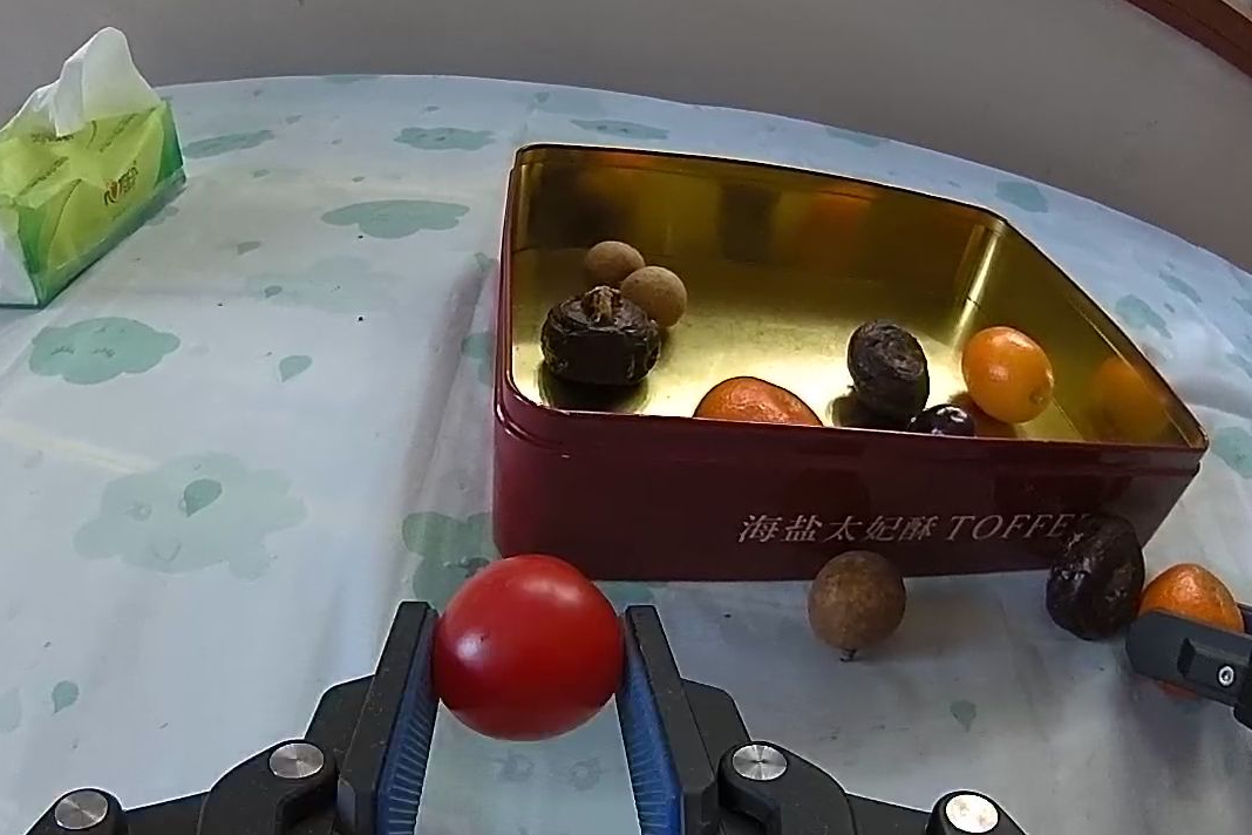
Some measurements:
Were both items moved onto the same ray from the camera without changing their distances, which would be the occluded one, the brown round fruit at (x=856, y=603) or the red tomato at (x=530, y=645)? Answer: the brown round fruit
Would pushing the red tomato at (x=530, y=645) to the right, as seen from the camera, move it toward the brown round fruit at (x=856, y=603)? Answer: yes
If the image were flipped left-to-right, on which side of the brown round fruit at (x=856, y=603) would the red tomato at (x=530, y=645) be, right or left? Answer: right
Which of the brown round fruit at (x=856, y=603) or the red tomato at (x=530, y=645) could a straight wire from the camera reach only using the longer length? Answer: the brown round fruit
